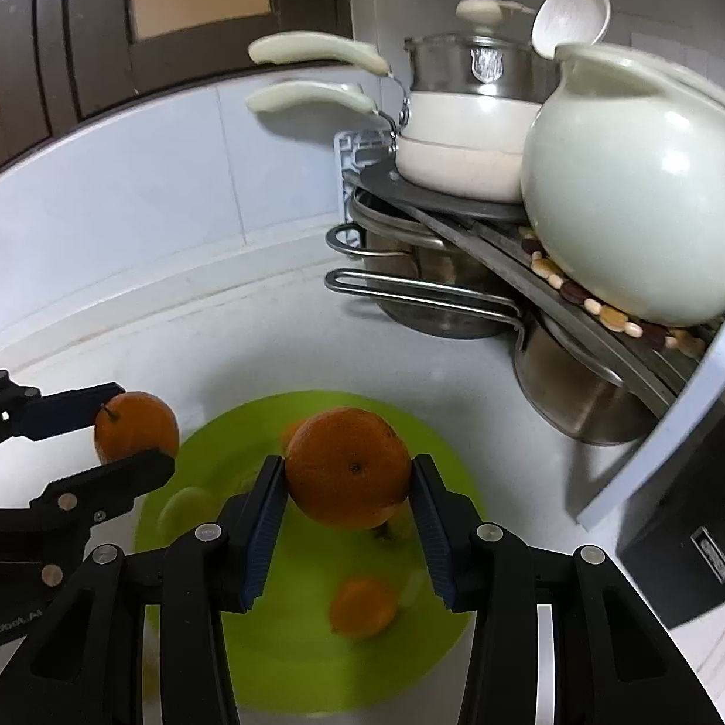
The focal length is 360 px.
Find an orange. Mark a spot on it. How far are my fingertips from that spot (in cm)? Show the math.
Where the fingertips would meet: at (351, 465), depth ≈ 12.9 cm
Orange: at (347, 464), depth ≈ 10.3 cm
Forward = object depth - fingertip depth = 10.3 - 12.9 = -2.6 cm
Right of the fingertips ≈ -0.1 cm
Down from the fingertips ≈ -0.8 cm
Total distance = √(forward² + right² + down²) = √((-2.6)² + (-0.1)² + (-0.8)²) = 2.7 cm
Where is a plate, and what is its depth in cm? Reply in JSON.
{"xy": [289, 662], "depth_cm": 14.4}
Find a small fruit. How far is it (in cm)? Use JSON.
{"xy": [136, 422], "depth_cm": 12.4}
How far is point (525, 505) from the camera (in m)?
0.212
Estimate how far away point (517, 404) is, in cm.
27.5
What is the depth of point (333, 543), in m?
0.202
